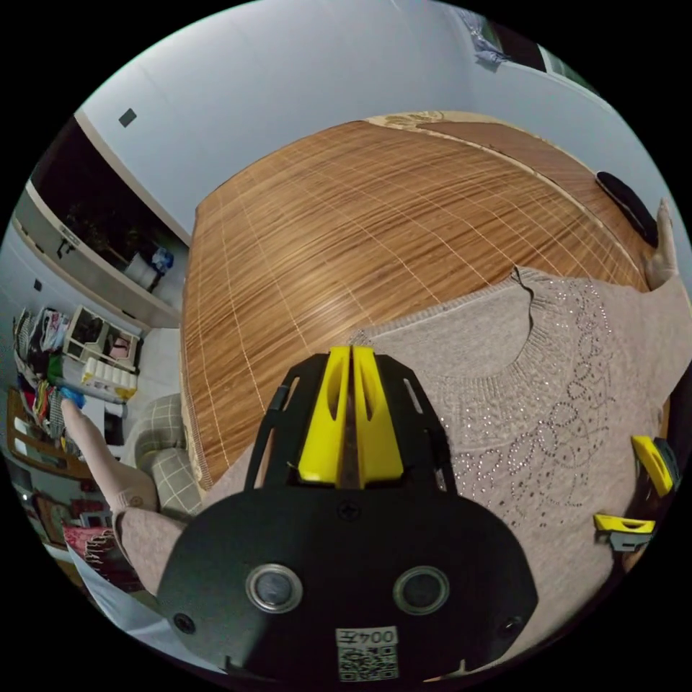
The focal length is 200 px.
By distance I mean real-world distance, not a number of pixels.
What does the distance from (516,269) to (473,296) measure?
0.086 m

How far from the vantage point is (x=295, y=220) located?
35.4 cm

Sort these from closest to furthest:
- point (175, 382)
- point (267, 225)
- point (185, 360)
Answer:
point (185, 360)
point (267, 225)
point (175, 382)

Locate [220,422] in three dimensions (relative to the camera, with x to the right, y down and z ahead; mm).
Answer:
(-171, 93, 230)

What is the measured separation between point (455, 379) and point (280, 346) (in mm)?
206

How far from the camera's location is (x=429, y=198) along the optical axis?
29.0cm

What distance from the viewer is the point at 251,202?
1.549ft

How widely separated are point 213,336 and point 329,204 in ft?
1.101

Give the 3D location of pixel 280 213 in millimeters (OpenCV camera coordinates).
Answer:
(-154, -317, 386)

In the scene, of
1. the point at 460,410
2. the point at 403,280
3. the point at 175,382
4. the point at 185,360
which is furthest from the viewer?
the point at 175,382

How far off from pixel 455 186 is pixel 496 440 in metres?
0.444

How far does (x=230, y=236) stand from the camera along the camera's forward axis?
0.413 m

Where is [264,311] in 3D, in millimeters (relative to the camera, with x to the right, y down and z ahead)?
(-121, -59, 277)

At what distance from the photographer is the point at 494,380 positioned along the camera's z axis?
172 mm

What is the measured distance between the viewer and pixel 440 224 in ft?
0.857

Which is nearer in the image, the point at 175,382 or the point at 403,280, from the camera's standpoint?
the point at 403,280

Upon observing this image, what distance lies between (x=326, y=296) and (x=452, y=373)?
0.583 feet

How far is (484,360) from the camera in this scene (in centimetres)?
18.2

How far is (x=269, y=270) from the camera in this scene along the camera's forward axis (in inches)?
12.20

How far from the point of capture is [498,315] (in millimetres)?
193

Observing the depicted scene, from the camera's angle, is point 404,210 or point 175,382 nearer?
point 404,210

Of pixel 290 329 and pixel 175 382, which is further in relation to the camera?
pixel 175 382

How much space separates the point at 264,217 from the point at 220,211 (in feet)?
1.087
